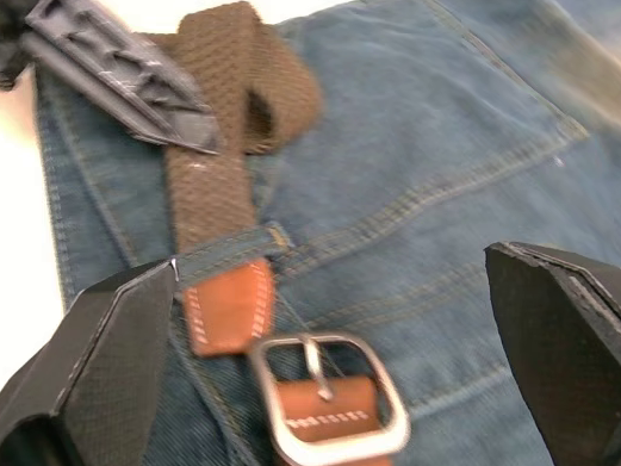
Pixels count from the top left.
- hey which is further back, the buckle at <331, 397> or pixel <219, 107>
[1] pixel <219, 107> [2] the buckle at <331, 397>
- 1
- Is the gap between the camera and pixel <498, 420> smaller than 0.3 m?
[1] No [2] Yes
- 2
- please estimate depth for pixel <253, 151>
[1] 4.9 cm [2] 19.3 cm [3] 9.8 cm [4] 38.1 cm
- 2
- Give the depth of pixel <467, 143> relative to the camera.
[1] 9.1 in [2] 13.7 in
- 1
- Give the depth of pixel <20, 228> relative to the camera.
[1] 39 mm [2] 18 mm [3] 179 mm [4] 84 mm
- 3
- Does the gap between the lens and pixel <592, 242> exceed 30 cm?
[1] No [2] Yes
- 1
